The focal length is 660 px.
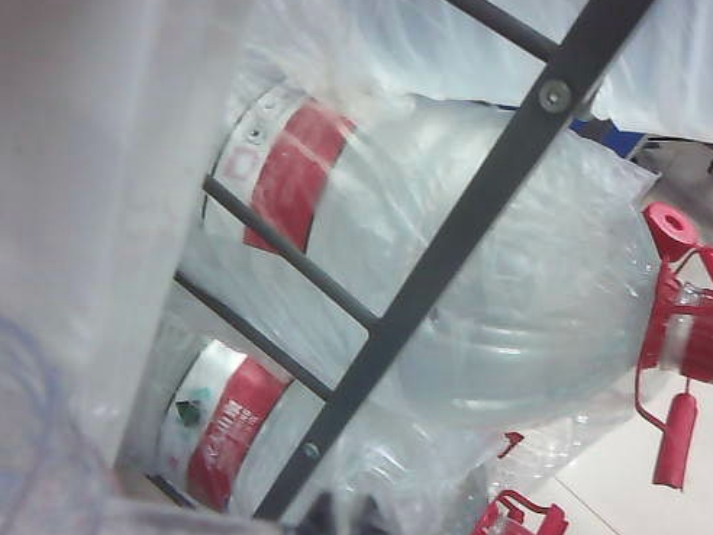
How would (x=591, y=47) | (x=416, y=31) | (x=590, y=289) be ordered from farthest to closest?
(x=590, y=289) → (x=416, y=31) → (x=591, y=47)

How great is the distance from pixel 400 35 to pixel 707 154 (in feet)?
6.588

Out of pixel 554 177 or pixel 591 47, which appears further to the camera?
pixel 554 177

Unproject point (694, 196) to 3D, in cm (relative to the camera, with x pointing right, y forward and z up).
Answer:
(96.2, 181.0, 20.2)

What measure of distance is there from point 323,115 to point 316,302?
0.437 feet

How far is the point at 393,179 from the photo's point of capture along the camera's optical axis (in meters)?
0.425

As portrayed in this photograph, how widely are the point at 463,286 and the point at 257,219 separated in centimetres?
13.3

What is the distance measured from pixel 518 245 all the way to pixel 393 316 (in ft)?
0.313

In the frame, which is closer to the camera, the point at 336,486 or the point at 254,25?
the point at 254,25

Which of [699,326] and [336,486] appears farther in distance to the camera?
[336,486]

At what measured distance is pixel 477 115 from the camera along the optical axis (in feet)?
1.383

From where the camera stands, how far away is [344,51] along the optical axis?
36.3 centimetres

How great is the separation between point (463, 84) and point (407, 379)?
0.623 ft

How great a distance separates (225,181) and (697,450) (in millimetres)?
1095

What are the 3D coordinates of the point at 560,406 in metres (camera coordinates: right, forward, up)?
(0.136, 0.435, -0.093)

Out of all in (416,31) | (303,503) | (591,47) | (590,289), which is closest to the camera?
(591,47)

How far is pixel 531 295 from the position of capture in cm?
39.5

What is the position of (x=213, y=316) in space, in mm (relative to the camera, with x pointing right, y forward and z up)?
(-109, 517, -38)

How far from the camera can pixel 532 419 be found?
444 millimetres

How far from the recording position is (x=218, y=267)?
489mm

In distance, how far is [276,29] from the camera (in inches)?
14.21

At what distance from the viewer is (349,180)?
436 mm

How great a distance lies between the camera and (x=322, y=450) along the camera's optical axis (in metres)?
0.450
